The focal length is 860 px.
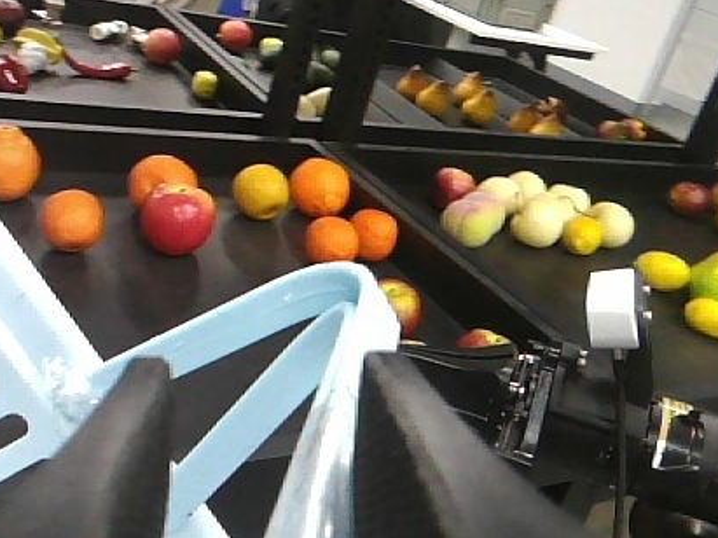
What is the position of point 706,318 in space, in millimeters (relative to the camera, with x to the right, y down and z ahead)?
(511, 70, 1363)

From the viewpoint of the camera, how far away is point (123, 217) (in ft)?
3.839

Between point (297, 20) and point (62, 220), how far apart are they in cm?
55.8

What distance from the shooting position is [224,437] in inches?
9.82

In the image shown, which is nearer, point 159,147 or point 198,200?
point 198,200

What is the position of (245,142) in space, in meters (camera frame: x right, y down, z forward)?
(-0.185, -0.206, 1.390)

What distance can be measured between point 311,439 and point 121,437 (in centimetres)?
4.8

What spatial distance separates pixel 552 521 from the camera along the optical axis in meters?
0.083

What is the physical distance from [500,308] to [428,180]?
55.1 centimetres

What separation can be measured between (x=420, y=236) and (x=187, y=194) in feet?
1.137

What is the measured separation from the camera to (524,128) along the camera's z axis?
6.874 feet

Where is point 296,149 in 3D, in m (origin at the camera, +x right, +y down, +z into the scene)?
(-0.106, -0.202, 1.446)

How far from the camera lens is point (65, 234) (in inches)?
39.54

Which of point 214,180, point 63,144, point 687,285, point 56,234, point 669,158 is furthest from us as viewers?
point 669,158

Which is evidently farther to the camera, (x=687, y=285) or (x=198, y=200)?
(x=687, y=285)

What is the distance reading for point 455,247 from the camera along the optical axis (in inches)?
48.45

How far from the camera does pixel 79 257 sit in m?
1.037

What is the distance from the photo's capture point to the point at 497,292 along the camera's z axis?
1.133 m

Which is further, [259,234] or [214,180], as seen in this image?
[214,180]

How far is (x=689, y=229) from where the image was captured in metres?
1.859

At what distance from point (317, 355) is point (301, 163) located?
1.253 meters

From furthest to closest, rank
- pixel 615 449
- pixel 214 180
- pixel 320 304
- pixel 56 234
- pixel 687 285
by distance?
pixel 687 285 → pixel 214 180 → pixel 56 234 → pixel 615 449 → pixel 320 304

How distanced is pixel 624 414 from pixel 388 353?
1.346ft
